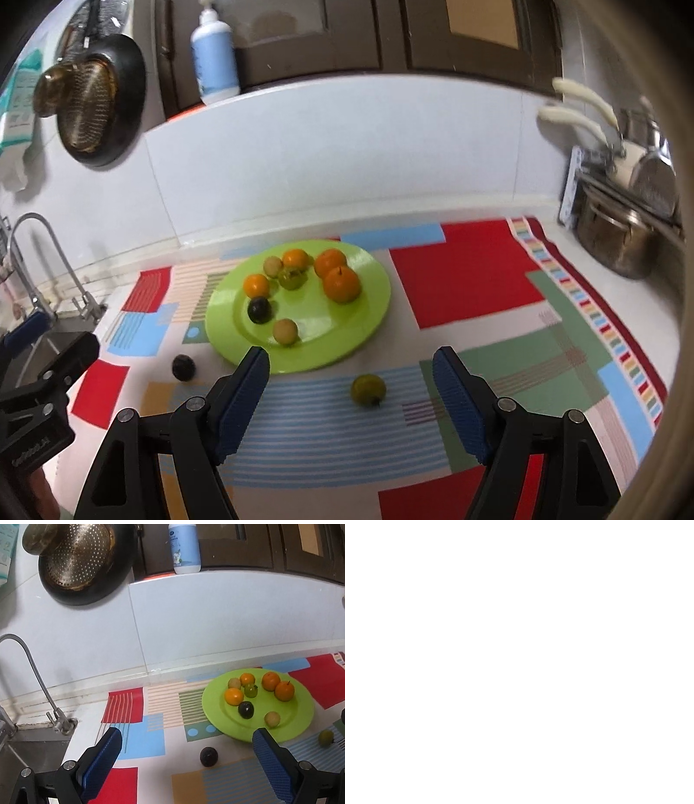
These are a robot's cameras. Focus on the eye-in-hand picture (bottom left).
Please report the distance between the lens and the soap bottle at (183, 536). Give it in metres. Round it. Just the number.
0.29

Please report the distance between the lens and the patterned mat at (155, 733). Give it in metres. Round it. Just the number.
0.28

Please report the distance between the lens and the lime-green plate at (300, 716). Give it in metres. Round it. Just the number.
0.23

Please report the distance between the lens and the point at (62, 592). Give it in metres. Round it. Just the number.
0.28

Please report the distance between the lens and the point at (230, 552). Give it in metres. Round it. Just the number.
0.35

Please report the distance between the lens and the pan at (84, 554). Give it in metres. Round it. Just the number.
0.24

